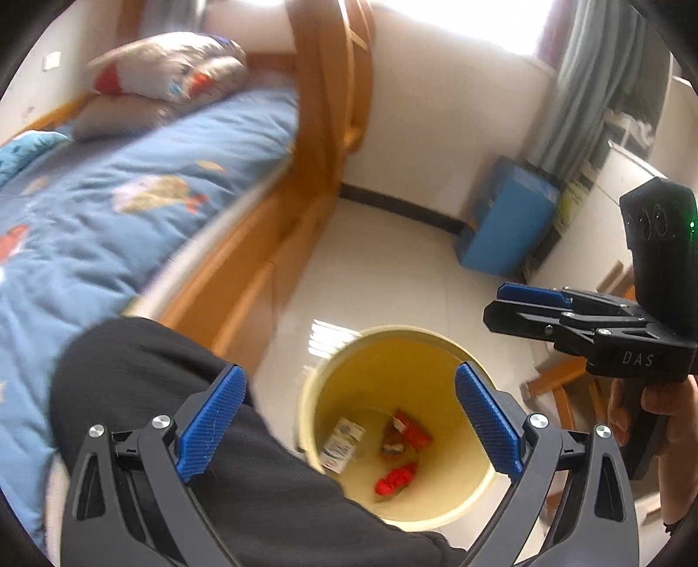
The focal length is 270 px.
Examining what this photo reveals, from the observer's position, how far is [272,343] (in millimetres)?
634

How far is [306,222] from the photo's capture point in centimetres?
63.5

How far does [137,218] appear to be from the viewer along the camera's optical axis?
0.792 feet

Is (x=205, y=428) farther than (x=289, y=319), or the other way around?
(x=289, y=319)

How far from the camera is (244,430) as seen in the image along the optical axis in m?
0.135

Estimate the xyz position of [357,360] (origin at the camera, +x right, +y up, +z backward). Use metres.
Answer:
(0.010, -0.105, -0.399)

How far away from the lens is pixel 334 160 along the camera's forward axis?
0.500 meters

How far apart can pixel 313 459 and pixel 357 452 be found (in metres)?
0.274

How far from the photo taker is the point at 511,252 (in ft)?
3.095

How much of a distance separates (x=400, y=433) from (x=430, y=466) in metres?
0.100

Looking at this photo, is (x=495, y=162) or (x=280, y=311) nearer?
(x=280, y=311)

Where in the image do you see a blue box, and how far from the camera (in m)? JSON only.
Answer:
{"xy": [506, 223], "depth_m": 0.856}

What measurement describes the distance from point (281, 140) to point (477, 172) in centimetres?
86.1

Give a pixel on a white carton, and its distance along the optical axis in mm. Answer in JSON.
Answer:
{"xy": [343, 445], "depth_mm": 465}

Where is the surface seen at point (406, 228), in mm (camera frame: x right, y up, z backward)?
(239, 269, -1115)

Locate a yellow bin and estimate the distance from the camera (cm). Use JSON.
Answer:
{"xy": [441, 362], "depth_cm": 40.9}

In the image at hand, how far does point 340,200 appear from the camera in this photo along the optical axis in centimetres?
115.9

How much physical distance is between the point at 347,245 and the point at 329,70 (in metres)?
0.637

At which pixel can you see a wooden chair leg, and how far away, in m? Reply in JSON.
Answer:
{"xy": [554, 380], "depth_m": 0.571}

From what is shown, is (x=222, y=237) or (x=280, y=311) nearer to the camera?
(x=222, y=237)

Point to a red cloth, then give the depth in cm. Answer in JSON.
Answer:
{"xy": [395, 478], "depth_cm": 43.4}

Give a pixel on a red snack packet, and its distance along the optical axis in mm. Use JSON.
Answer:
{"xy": [412, 430], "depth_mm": 497}

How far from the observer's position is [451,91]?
2.449 ft
